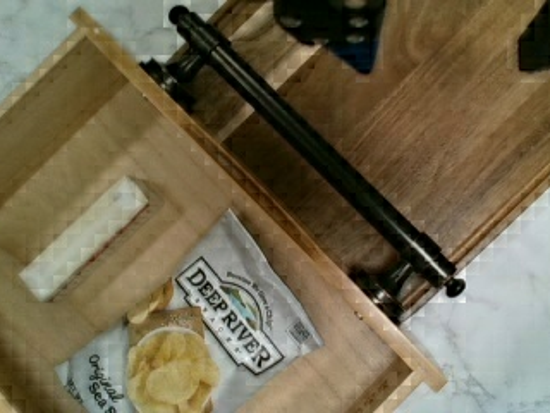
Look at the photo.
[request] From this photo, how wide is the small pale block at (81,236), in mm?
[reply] 29 millimeters
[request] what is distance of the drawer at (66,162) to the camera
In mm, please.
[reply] 455 millimeters
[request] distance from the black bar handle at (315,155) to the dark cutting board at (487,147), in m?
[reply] 0.157 meters
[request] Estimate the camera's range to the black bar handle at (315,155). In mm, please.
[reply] 389 millimeters
